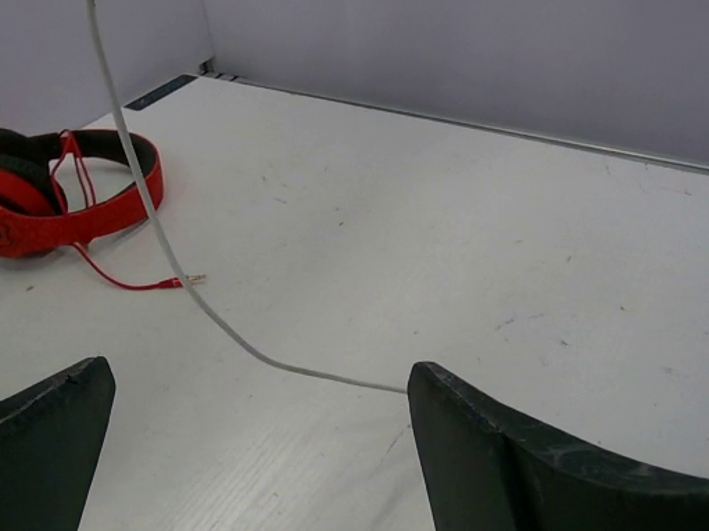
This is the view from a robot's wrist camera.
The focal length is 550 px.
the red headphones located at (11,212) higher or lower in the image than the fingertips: higher
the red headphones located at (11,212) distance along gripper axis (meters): 0.252
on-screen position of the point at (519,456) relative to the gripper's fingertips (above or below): below
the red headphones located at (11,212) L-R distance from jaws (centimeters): left by 20.8
